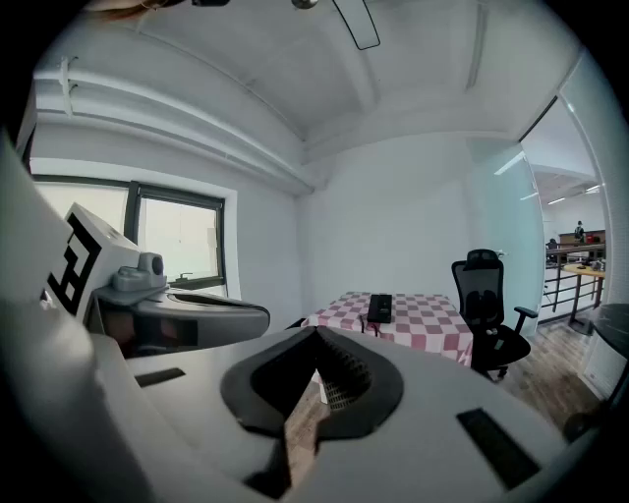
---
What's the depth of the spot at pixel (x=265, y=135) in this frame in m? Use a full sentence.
From the look of it, the spot at pixel (x=265, y=135) is 1.558 metres from the camera.

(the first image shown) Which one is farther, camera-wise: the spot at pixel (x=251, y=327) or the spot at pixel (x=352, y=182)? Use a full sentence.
As for the spot at pixel (x=251, y=327) and the spot at pixel (x=352, y=182), the farther away is the spot at pixel (x=352, y=182).

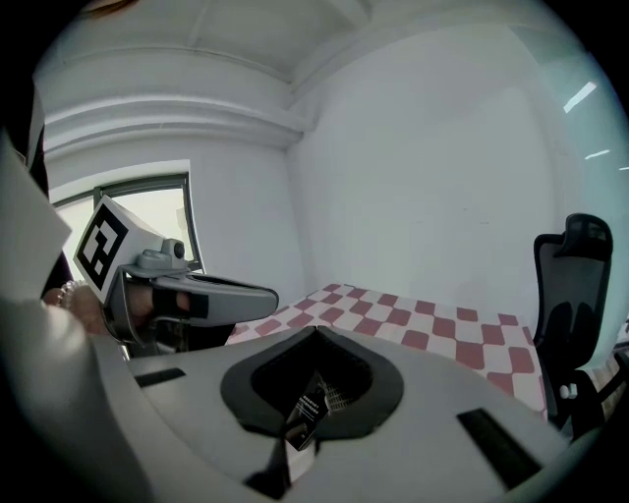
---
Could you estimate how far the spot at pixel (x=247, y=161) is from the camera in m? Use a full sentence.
The camera sees the spot at pixel (x=247, y=161) at a depth of 1.245 metres.

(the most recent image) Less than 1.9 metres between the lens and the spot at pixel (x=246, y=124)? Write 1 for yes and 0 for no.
1

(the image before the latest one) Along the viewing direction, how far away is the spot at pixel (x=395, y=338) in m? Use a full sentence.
The spot at pixel (x=395, y=338) is at a depth of 0.553 metres.

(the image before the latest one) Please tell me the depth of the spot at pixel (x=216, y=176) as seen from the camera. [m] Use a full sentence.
In camera coordinates, the spot at pixel (x=216, y=176) has a depth of 1.127 metres.

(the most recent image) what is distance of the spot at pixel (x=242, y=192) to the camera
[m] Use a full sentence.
The spot at pixel (x=242, y=192) sits 1.243 metres from the camera.

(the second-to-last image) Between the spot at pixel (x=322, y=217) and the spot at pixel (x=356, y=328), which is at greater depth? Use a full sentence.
From the camera's viewpoint, the farther of the spot at pixel (x=322, y=217) and the spot at pixel (x=356, y=328) is the spot at pixel (x=322, y=217).

